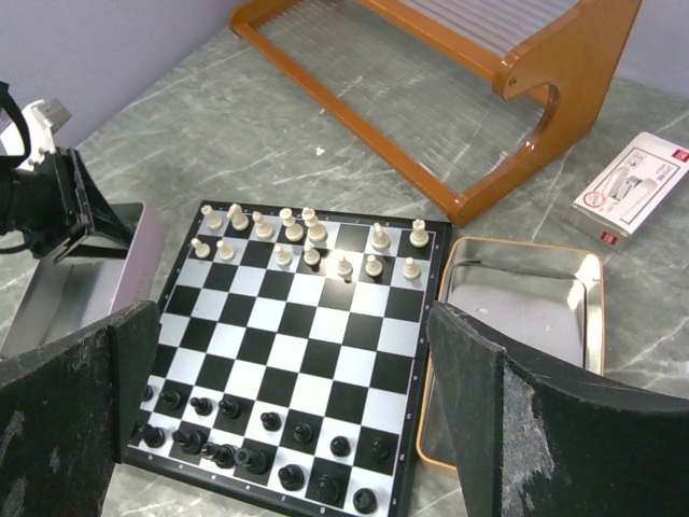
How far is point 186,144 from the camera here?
61.2 centimetres

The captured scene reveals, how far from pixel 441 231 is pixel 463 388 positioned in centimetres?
35.6

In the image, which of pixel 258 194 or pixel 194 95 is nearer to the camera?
pixel 258 194

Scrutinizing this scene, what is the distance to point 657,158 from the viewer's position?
440 mm

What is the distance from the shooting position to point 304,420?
1.279ft

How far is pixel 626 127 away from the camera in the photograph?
506 millimetres

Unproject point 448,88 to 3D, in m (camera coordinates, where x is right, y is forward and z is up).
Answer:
(0.125, 0.578, 0.207)

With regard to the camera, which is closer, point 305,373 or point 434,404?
point 434,404

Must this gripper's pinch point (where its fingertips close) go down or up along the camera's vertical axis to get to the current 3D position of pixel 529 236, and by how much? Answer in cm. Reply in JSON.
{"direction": "up", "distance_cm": 3.9}

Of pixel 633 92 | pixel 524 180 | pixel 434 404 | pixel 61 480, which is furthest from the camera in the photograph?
pixel 633 92

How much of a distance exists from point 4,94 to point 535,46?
409mm

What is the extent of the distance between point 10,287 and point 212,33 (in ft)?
1.62

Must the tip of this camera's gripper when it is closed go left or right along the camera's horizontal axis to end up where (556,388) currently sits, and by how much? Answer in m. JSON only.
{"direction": "right", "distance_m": 0.051}

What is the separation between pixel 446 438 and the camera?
37.4 cm

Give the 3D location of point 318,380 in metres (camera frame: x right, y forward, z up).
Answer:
(-0.024, 0.405, -0.106)

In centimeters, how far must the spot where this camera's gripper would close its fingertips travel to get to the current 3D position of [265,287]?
31.9

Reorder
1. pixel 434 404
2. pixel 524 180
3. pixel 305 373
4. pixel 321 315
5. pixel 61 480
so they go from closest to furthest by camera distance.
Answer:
1. pixel 61 480
2. pixel 434 404
3. pixel 305 373
4. pixel 321 315
5. pixel 524 180

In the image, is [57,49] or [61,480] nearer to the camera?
[61,480]

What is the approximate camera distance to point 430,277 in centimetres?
43.8

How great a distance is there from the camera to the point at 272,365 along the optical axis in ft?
1.37

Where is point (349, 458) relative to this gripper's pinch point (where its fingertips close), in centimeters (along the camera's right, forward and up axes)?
(2.0, 22.3, -14.0)

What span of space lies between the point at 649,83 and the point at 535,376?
575 mm

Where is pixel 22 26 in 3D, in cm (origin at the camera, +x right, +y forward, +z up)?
(-40.1, 54.5, 28.9)

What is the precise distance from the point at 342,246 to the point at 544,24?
0.25m

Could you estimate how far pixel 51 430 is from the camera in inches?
3.33

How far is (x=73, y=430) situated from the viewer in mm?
93

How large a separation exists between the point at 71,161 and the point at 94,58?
0.28m
